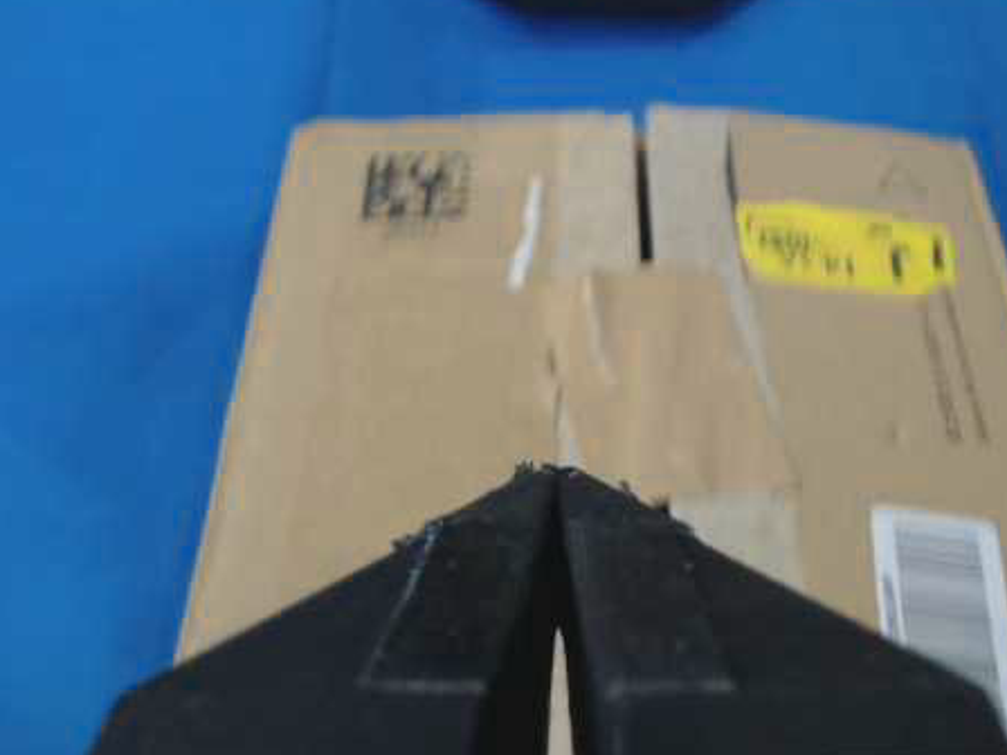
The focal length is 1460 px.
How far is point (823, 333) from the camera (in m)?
0.384
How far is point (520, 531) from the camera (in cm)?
13.4
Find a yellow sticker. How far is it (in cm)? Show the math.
Location: (805, 246)
Endpoints: (741, 236), (955, 264)
Span in the image = sqrt((955 - 741)^2 + (264 - 236)^2) = 216 px
Physical span: about 6.2 cm
Depth = focal length * physical span / span in the image = 1460 * 6.2 / 216 = 41.9 cm
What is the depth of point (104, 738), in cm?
9.1
